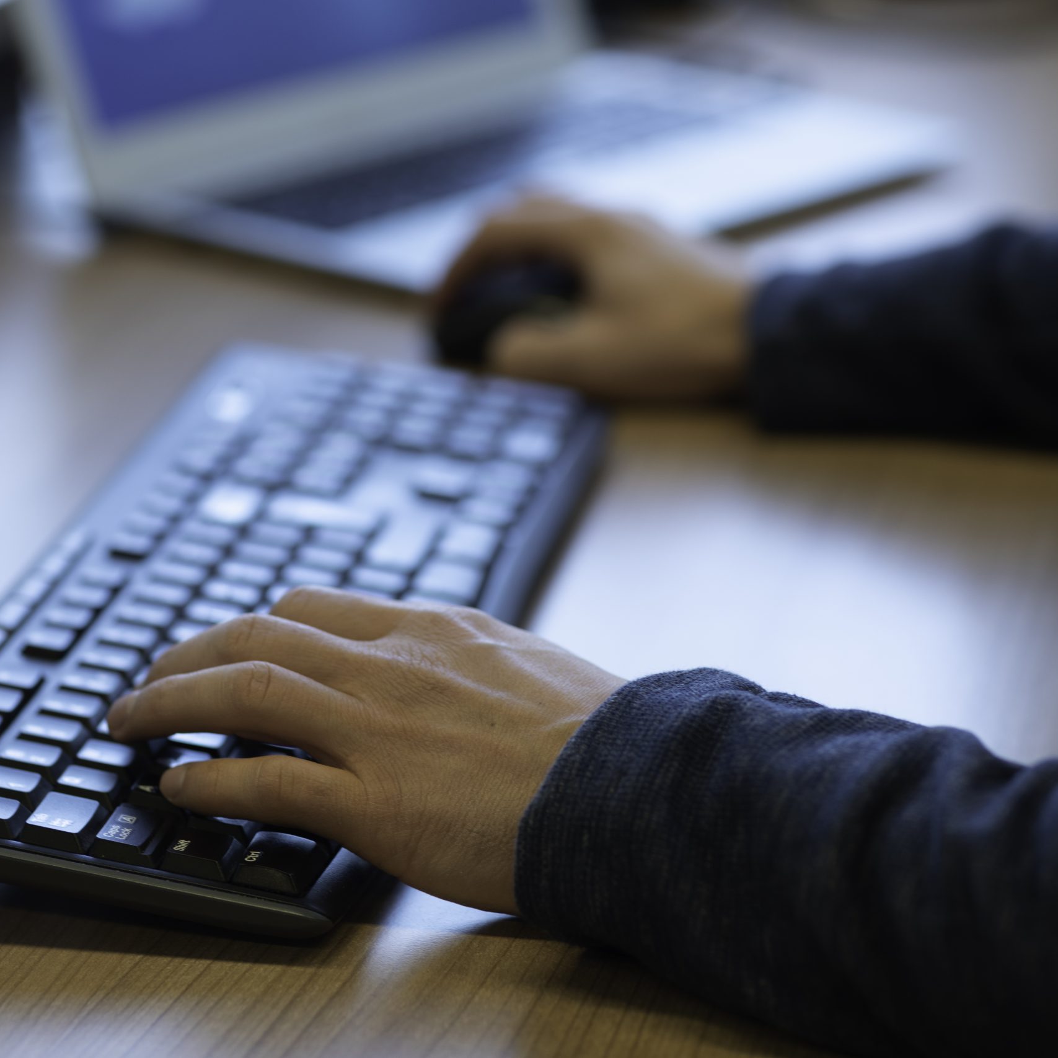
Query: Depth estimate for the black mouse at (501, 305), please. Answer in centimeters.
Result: Roughly 96.2 cm from the viewpoint.
